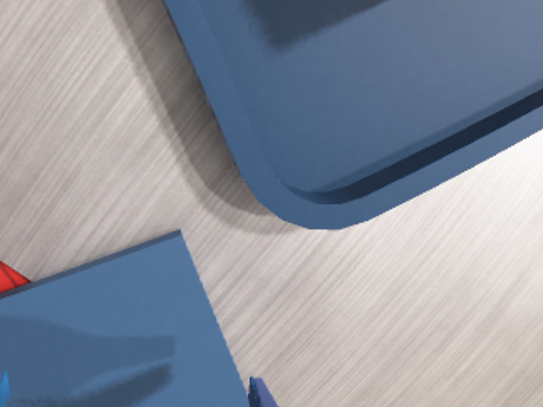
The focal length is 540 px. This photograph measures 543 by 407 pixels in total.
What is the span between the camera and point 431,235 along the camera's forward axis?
0.174 meters

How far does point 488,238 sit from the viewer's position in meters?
0.181

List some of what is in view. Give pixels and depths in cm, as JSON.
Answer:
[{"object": "tray", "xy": [330, 9], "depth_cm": 14.0}, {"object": "tile", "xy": [96, 384], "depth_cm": 15.8}]

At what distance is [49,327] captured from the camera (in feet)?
0.488

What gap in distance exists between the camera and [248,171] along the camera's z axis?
0.137m

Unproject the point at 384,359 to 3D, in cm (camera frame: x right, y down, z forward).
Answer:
(4.1, 5.5, 18.7)

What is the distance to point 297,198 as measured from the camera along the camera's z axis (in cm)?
14.3

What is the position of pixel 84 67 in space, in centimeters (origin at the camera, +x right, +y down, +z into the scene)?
(-4.9, -3.6, 13.2)

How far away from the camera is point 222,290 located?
0.533ft

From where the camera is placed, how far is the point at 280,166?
0.151m

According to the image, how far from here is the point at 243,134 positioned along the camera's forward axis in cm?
13.4
